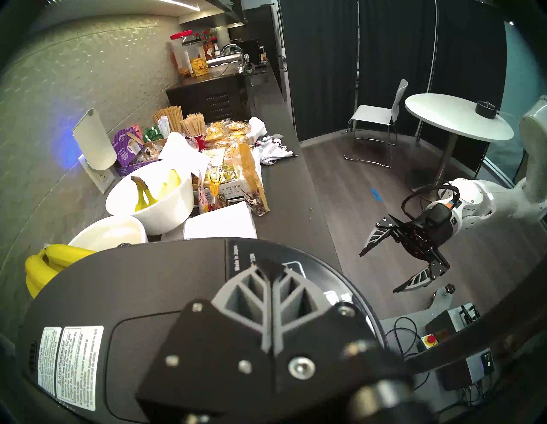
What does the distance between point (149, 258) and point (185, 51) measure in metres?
1.207

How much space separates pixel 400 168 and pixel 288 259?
258.9 centimetres

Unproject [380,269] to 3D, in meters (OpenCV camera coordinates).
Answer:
(0.752, 0.399, 1.389)

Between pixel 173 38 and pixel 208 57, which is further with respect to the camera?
pixel 208 57

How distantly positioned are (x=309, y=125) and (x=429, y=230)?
9.429 feet

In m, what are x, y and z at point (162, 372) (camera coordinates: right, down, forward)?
(-0.031, 0.045, 0.049)

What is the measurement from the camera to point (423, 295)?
3.963 feet

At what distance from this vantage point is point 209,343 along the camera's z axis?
0.198 feet

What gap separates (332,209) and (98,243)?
1.756 meters

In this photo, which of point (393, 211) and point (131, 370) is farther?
point (393, 211)

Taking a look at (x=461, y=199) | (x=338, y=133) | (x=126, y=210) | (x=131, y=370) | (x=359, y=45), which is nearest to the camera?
(x=131, y=370)

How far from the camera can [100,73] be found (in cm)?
51.1

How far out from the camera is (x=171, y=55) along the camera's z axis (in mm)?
996

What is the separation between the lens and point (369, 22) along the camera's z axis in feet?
6.684

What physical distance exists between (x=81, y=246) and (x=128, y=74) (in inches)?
26.15

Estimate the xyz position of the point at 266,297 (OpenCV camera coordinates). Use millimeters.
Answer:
(-3, 38, 90)

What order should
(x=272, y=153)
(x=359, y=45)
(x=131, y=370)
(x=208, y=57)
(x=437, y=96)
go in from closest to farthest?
(x=131, y=370) → (x=272, y=153) → (x=208, y=57) → (x=437, y=96) → (x=359, y=45)

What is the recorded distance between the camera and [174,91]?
0.851 metres

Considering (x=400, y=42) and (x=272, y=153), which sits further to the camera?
(x=400, y=42)

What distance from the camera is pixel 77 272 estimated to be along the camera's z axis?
13.8 cm

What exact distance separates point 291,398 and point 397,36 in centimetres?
329.3

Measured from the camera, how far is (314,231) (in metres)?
0.549

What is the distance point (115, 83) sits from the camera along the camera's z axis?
1.930 ft
